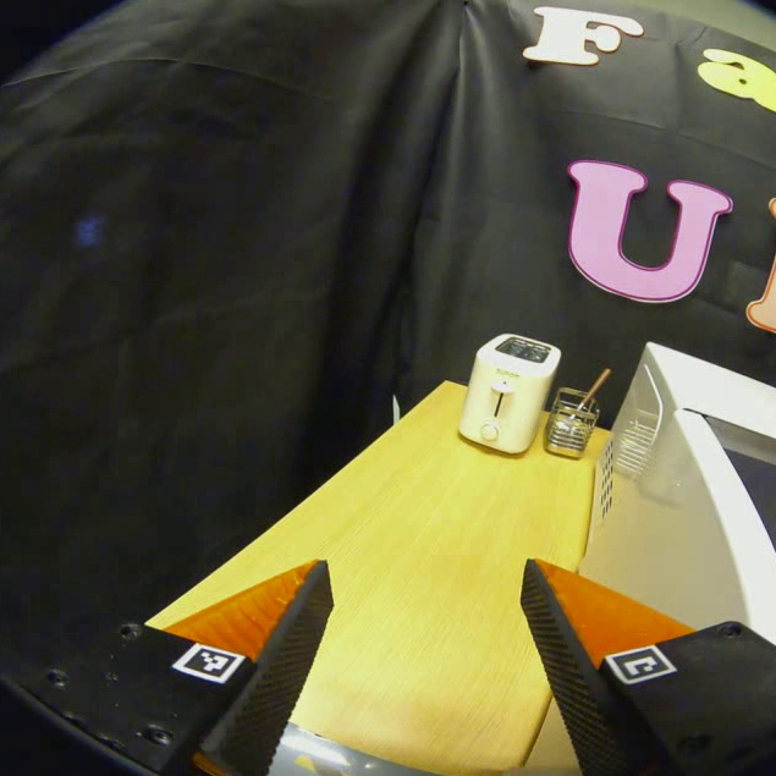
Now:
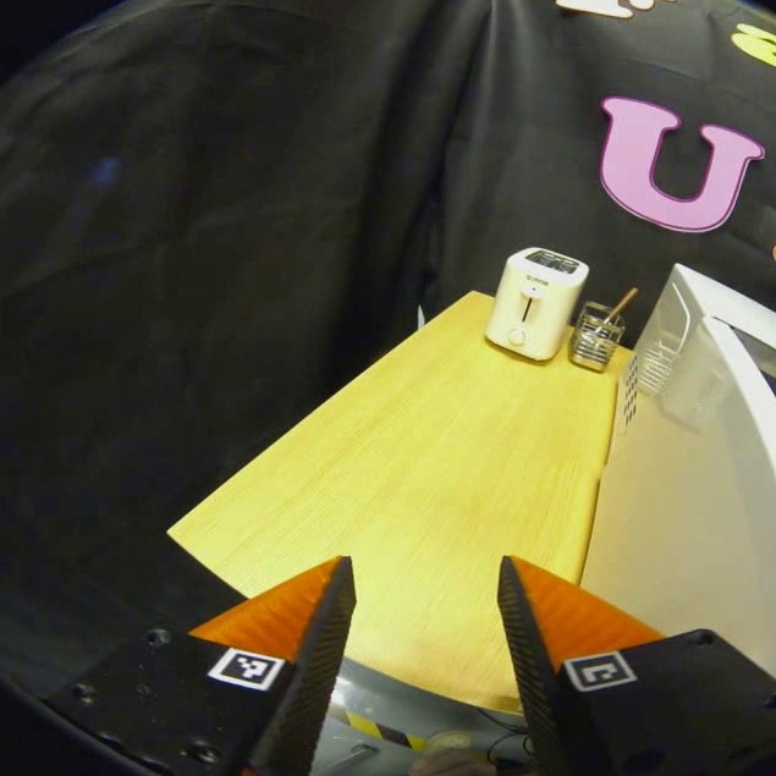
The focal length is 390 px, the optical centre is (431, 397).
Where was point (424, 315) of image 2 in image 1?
[400, 408]
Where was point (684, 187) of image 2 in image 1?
[653, 254]
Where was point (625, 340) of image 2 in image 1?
[601, 422]
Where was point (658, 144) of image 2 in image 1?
[625, 210]
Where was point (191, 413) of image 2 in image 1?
[164, 510]
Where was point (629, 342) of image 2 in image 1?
[606, 423]
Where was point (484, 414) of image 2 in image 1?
[459, 515]
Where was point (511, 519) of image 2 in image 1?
[490, 612]
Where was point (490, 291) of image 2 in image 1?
[463, 382]
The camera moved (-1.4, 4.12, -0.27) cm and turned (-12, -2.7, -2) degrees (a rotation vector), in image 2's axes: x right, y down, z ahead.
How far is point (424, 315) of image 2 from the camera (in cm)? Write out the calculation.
Match in image 1: (400, 408)
Lens distortion: too large to triangulate
Estimated depth ≈ 95.0 cm
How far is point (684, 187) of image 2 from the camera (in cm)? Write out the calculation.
Match in image 1: (653, 254)
Lens distortion: too large to triangulate
Estimated depth ≈ 52.9 cm
